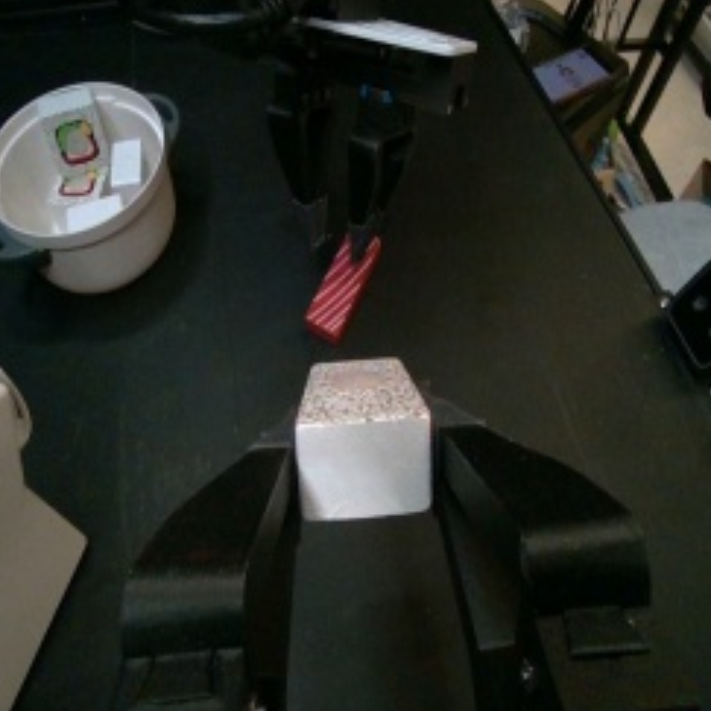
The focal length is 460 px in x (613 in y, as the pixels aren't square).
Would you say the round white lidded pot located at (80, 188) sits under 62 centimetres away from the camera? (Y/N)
Y
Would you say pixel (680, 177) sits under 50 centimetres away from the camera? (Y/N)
N
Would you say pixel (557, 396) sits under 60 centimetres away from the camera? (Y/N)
Y
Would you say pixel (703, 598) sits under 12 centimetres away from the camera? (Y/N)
N
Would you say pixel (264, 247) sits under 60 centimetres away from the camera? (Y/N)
Y
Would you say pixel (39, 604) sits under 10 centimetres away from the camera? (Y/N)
N
